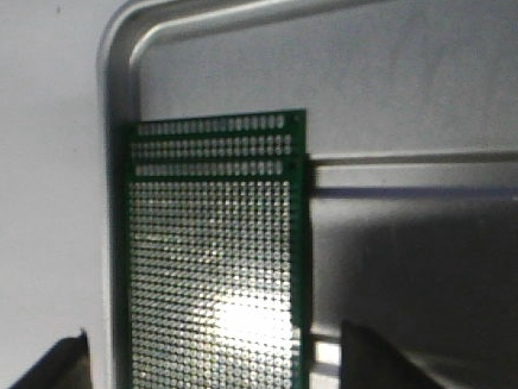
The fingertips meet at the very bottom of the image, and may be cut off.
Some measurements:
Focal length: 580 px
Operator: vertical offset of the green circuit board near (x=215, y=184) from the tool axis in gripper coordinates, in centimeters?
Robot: 2.2 up
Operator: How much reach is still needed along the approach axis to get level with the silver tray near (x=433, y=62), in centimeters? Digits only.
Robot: 3.1
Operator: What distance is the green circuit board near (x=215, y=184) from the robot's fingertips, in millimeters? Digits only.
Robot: 60
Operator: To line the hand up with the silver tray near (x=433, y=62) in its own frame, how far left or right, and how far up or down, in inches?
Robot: 1.8 right / 2.3 up
